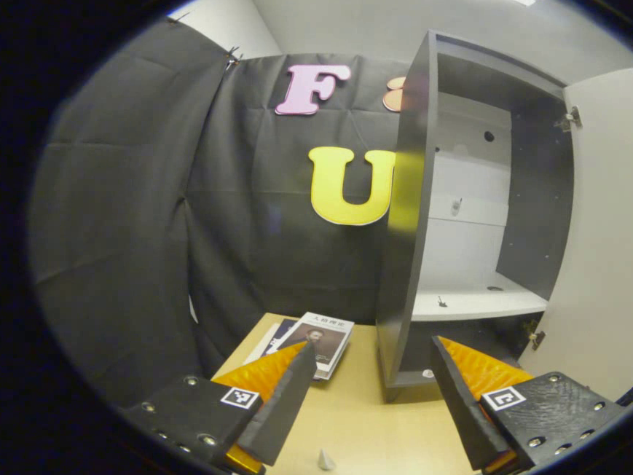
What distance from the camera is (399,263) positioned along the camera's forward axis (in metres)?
0.449

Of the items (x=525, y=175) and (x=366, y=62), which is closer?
(x=525, y=175)

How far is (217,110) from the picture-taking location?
79.1 cm

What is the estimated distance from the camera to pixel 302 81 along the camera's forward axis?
2.644ft

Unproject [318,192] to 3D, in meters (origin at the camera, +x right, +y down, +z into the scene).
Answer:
(0.004, -0.176, 0.799)

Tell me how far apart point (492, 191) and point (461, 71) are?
0.409m

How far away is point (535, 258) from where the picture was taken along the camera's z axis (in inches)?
15.13

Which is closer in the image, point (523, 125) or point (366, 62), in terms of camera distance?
point (523, 125)

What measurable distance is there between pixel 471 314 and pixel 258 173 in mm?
822

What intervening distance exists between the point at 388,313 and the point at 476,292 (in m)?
0.216

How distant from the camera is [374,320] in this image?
2.828ft

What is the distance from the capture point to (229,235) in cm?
86.0

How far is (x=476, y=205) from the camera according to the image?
546mm

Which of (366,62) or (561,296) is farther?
(366,62)

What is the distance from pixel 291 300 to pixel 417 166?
728 mm

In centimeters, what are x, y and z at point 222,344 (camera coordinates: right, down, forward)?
(-48.8, 57.1, 95.7)

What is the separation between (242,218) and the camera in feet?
2.774
